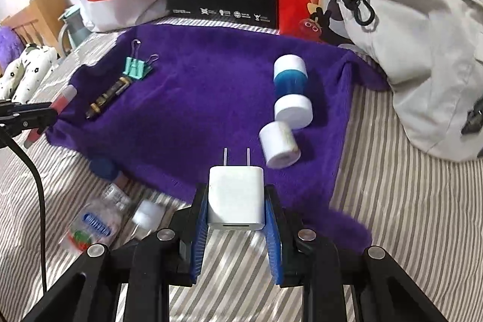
<question>If the picture were mirrored horizontally, on which side of the white charger would the small bottle seen at [98, 221] show up, left or right?</question>
<answer>Right.</answer>
<question>Does moving the white charger leftward, as the camera sees it, eat into the gap between it and the small bottle seen at [98, 221]?</question>
<answer>Yes.</answer>
<question>Dragging both straight at the camera, does the white cap seen at [280, 149] reach it before the white charger?</question>
<answer>No.</answer>
<question>Turn the image a quarter turn anticlockwise: which of the small bottle seen at [98, 221] or the white cap seen at [280, 149] is then nearer the left-hand edge?</question>
<answer>The white cap.</answer>
<question>Ranking the objects by how close they appear to the image's bottom edge, closest first, does the white cap seen at [280, 149] rank above the white charger?</question>
<answer>No.</answer>
